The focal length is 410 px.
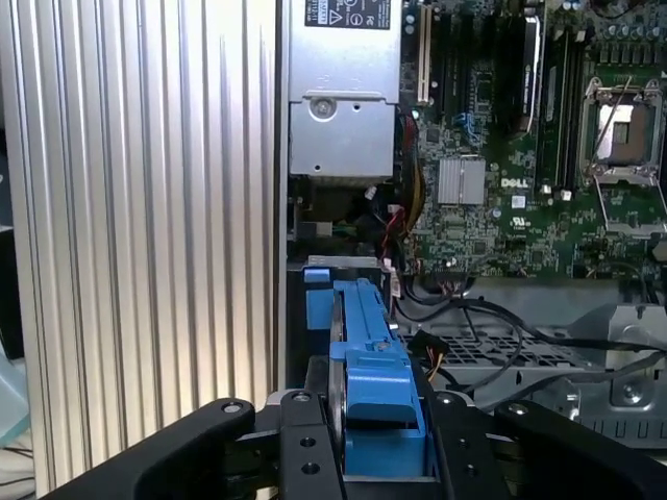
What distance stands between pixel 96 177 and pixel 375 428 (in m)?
0.416

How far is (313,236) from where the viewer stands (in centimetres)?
28.3

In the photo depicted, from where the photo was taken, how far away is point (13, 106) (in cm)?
40.3

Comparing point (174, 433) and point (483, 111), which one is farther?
point (483, 111)

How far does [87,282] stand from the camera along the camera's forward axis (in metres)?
0.429

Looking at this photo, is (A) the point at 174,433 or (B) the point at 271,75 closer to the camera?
(A) the point at 174,433

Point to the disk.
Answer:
(365,345)

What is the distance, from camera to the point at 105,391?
440 millimetres

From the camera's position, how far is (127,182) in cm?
41.8

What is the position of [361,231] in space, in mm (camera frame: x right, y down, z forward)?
(22, -19, 346)

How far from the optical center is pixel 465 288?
15.98 inches

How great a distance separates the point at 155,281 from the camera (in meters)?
0.431

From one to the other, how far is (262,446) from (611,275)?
426mm

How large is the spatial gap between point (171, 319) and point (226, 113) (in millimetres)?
222

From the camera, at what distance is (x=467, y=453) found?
0.088m

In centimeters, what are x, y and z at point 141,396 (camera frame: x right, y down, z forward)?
(-21.1, 15.4, 44.6)

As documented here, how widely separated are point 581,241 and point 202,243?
0.383 meters

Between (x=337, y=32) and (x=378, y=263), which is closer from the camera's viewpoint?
(x=337, y=32)
